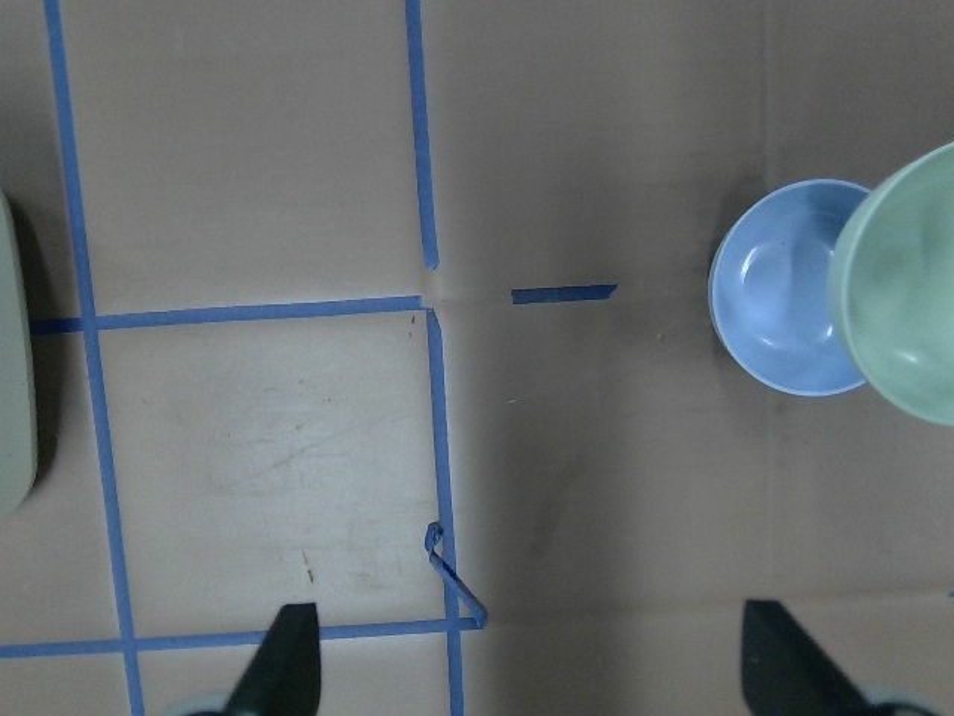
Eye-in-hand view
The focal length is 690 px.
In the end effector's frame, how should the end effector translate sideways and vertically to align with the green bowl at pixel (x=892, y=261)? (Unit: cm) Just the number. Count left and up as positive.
[-22.1, 8.7]
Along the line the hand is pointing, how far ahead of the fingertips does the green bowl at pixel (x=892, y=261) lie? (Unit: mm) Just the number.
247
